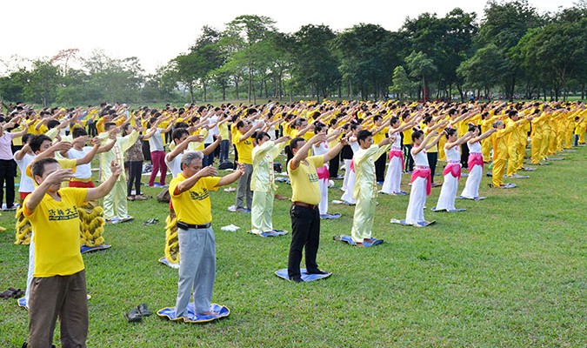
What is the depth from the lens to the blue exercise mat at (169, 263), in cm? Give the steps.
Opposite edges: (159, 258), (179, 267)
True size across the view ≈ 33.8 cm
Size in pixels = √((179 - 159)² + (267 - 258)²) = 22 px
Focal length ≈ 510 px
Distance from the camera = focal length × true size / size in pixels = 510 × 33.8 / 22 = 783.5 cm
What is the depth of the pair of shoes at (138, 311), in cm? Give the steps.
Opposite edges: (127, 320), (148, 307)
True size across the view ≈ 29.5 cm
Size in pixels = √((148 - 127)² + (320 - 307)²) = 25 px
Distance from the camera = focal length × true size / size in pixels = 510 × 29.5 / 25 = 601.8 cm
